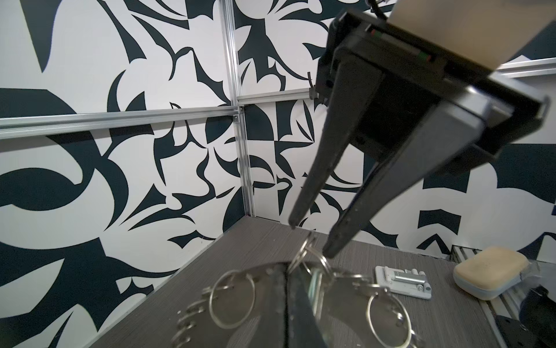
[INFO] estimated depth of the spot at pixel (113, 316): 45cm
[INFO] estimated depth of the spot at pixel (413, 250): 63cm
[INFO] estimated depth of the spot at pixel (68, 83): 37cm
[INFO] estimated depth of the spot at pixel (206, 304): 10cm
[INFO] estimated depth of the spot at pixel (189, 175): 62cm
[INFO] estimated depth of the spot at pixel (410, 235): 62cm
